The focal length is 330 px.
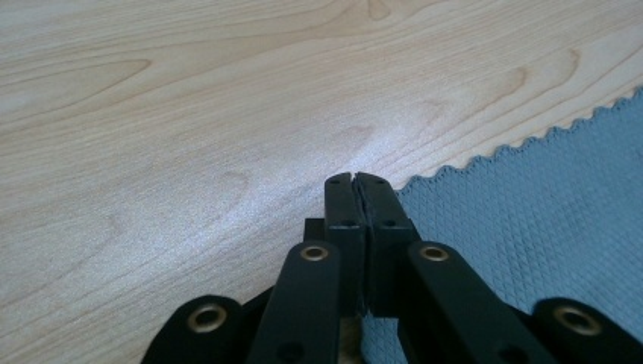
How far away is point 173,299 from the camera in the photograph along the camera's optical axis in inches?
3.87

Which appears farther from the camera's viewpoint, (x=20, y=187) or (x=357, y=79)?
(x=357, y=79)

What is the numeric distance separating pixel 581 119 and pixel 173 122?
0.556 ft

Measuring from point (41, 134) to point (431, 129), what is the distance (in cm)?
14.4

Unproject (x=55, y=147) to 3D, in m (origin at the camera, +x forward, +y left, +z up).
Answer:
(0.114, 0.093, 0.012)

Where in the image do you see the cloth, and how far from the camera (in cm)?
(531,228), 11.8 cm

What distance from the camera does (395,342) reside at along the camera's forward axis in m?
0.082

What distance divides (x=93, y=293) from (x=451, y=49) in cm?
16.9

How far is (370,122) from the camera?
5.15 inches

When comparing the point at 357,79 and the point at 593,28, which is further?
the point at 593,28

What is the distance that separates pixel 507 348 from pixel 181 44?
149mm

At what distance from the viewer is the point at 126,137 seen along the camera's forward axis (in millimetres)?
118

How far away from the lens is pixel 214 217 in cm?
10.9

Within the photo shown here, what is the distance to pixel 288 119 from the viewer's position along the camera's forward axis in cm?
12.8

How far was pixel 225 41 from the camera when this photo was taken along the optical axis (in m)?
0.140

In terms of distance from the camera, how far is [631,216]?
124 mm

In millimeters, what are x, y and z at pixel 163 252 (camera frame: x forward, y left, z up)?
(103, 50, -22)

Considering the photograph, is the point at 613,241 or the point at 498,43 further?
the point at 498,43
